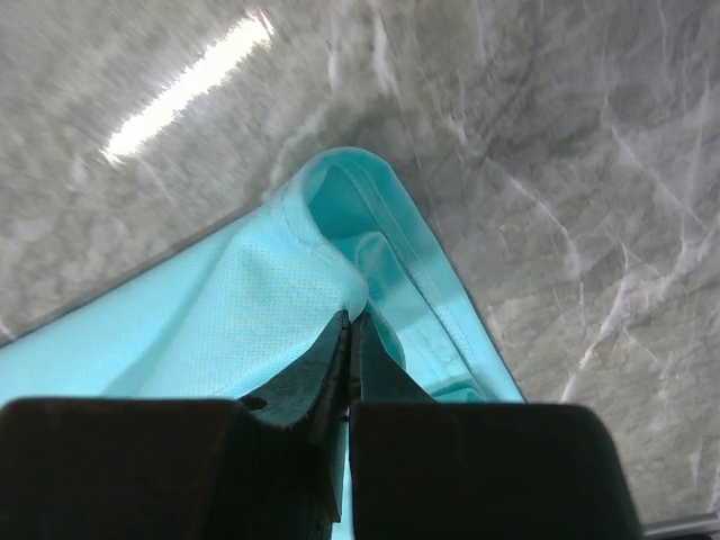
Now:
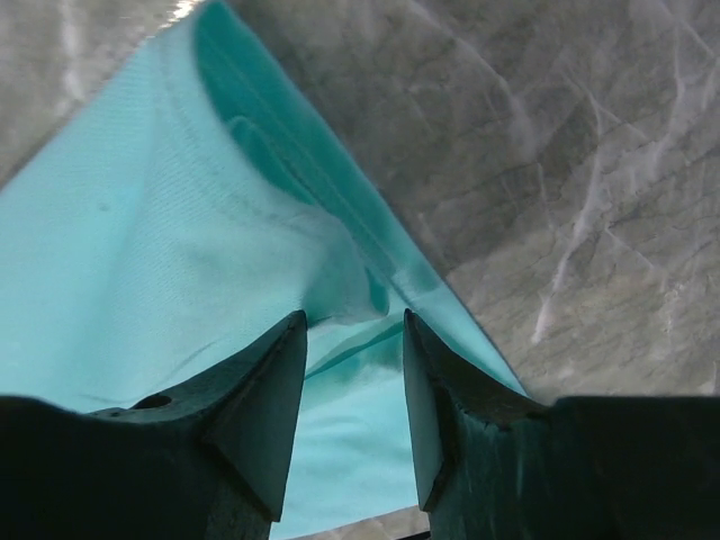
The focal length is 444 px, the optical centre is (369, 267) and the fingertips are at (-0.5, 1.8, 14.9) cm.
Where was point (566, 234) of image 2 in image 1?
[594, 331]
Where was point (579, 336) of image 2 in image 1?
[595, 406]
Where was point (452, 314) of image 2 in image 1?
[499, 377]
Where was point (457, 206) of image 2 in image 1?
[517, 304]
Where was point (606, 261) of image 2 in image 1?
[622, 352]
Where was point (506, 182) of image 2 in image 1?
[556, 292]
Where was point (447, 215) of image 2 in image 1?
[509, 309]
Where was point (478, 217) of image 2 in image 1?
[531, 313]
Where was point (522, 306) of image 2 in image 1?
[554, 378]
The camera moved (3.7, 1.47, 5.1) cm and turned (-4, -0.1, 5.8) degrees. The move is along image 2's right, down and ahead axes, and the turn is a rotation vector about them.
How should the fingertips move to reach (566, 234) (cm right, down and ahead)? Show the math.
Same point in image 1: (594, 331)
Lens distortion: small
With the camera's turn undone = (594, 331) rotated by (4, 0.1, -5.8) degrees = (597, 277)
Parallax in y = 277 − 234 = 43 px
Pixels from centre = 277 − 267 = 10 px
Depth = (focal length × move down − pixels from centre × move ahead) ÷ parallax = (444 × 1.47 − 10 × 5.1) ÷ 43 = (652.68 − 51) ÷ 43 = 601.68 ÷ 43 = 14.0 cm
Right of the camera = (x − centre x) × depth ÷ focal length = (566 − 369) × 14.0 ÷ 444 = 6.2 cm
Down from the camera = (y − centre y) × depth ÷ focal length = (234 − 267) × 14.0 ÷ 444 = -1.0 cm
From the fingertips = (right, down, depth) − fingertips = (6.2, -1.0, 14.0) − (-0.5, 1.8, 14.9) = (6.7, -2.8, -0.9) cm
Would closing now pinch that exact spot? no
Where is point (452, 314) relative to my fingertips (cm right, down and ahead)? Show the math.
Same point in image 1: (499, 377)
Lens distortion: small
With the camera's turn undone = (499, 377) rotated by (4, 0.1, -5.8) degrees = (507, 331)
Parallax in x = 507 − 452 = 55 px
Pixels from centre = 507 − 369 = 138 px
Depth = (focal length × move right − pixels from centre × move ahead) ÷ parallax = (444 × 3.7 − 138 × 5.1) ÷ 55 = (1642.8 − 703.8) ÷ 55 = 939 ÷ 55 = 17.1 cm
Right of the camera = (x − centre x) × depth ÷ focal length = (452 − 369) × 17.1 ÷ 444 = 3.2 cm
Down from the camera = (y − centre y) × depth ÷ focal length = (314 − 267) × 17.1 ÷ 444 = 1.8 cm
From the fingertips = (right, down, depth) − fingertips = (3.2, 1.8, 17.1) − (-0.5, 1.8, 14.9) = (3.7, 0.0, 2.2) cm
Would closing now pinch that exact spot? maybe
